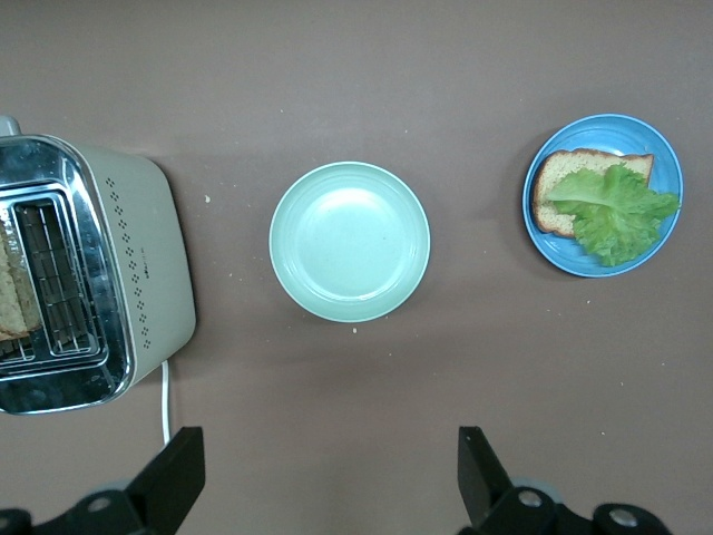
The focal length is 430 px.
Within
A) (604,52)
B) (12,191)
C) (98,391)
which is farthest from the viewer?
(604,52)

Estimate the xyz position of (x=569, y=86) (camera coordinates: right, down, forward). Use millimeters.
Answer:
(260, -230, 531)

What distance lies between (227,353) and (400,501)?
323mm

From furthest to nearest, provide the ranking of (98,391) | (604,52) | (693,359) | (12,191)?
(693,359) > (604,52) > (98,391) > (12,191)

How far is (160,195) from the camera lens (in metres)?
0.50

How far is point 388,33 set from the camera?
0.52 meters

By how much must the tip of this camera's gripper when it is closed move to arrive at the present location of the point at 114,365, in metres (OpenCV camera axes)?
(-0.215, 0.023, 0.229)

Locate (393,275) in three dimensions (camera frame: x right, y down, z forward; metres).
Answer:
(0.043, 0.005, 0.553)

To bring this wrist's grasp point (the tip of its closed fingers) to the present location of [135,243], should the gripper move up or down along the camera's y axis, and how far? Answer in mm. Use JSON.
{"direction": "up", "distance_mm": 90}

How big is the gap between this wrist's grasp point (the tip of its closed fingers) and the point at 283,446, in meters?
0.48

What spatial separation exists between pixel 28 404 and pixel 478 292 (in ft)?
1.65

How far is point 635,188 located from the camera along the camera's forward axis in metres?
0.51

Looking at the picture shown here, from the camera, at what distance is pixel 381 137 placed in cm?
53.7

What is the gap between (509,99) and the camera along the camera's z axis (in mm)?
532

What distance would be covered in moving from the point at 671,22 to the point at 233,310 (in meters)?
0.65

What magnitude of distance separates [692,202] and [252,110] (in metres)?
0.57

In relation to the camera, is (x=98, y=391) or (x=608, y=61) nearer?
(x=98, y=391)

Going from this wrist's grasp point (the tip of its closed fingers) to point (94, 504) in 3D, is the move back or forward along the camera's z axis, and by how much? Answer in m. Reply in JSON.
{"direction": "back", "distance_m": 0.062}

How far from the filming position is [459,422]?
59.7cm

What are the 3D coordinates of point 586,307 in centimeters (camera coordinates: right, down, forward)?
(30.3, 4.7, 57.4)

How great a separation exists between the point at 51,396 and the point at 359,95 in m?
0.46

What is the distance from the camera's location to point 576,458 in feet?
1.99

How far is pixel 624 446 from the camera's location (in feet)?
1.98

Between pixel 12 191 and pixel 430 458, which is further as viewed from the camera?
pixel 430 458

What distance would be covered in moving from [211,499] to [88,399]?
0.991 ft

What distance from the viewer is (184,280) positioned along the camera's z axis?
52.9 cm

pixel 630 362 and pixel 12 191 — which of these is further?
pixel 630 362
